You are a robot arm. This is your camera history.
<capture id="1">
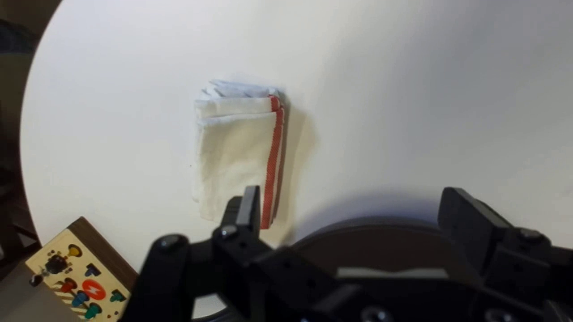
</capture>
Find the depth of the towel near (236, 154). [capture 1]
Looks like 13.7 inches.
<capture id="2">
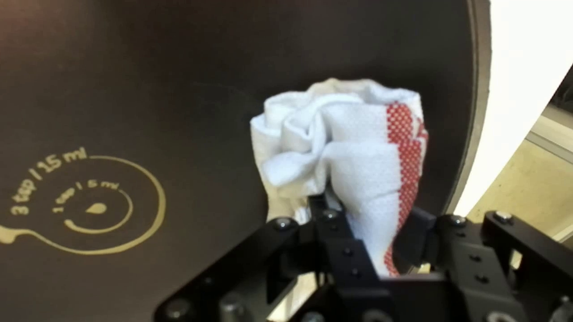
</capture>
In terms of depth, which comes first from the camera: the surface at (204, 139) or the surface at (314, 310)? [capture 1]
The surface at (314, 310) is nearer the lens.
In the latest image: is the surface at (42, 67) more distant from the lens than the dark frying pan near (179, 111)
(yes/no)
No.
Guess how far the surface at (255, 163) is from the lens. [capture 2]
6.7 inches or so.
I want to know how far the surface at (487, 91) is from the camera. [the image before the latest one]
11.1 inches or so.
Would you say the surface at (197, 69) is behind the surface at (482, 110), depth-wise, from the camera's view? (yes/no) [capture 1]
Yes.
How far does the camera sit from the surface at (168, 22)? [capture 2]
The depth is 4.8 inches.
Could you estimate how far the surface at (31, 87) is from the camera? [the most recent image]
The depth is 4.7 inches.
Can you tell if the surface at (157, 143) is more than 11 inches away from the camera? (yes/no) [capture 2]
No.
